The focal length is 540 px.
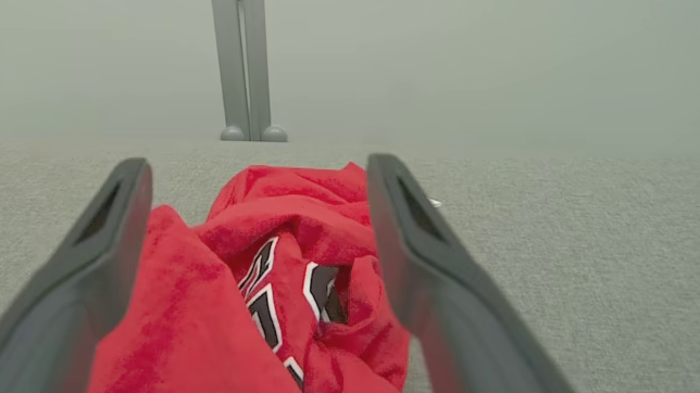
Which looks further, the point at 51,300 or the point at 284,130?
the point at 284,130

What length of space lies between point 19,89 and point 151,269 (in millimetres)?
771

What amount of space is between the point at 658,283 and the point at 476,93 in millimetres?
492

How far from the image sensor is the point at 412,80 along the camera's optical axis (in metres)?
0.79

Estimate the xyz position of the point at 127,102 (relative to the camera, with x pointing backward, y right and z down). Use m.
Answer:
(-0.815, -0.356, -0.148)

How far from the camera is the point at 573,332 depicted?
304mm

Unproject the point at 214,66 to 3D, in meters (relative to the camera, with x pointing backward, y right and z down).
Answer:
(-0.782, -0.202, -0.195)

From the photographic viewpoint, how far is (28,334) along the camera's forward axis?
0.06m

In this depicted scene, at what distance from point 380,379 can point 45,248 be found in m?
0.24

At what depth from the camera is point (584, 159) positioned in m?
0.48

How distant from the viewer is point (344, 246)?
10.49 inches

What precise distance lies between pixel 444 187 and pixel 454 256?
0.34 meters

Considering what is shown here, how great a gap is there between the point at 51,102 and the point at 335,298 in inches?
30.14

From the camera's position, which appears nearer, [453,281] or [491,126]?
[453,281]

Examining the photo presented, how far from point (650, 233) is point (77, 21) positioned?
755 mm

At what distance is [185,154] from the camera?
18.37 inches

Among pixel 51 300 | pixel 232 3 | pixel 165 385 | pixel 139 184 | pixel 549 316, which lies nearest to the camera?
pixel 51 300

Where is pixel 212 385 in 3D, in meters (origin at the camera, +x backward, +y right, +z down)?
(-0.205, -0.051, 0.071)

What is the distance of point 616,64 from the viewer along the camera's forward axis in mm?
767

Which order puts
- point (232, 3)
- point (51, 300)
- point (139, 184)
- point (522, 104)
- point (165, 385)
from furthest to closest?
point (522, 104) > point (232, 3) > point (165, 385) > point (139, 184) > point (51, 300)

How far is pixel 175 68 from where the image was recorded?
2.573 feet

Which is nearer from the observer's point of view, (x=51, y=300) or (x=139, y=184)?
(x=51, y=300)

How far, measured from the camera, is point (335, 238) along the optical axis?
264 millimetres
